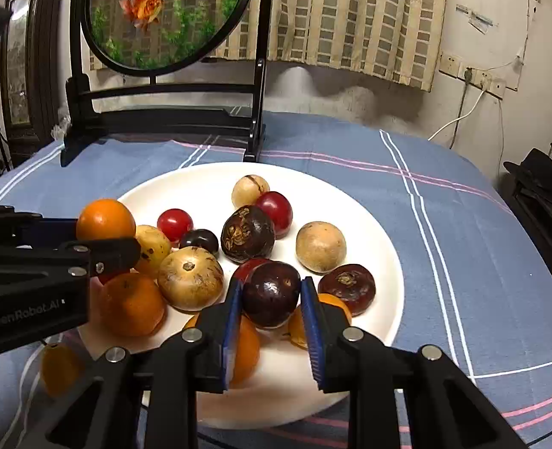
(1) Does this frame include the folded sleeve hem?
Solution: No
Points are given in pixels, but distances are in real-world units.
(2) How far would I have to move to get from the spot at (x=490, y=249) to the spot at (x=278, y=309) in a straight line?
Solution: 11.1 inches
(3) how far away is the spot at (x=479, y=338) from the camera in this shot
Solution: 6.0 inches
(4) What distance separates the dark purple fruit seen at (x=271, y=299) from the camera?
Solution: 4.1 inches
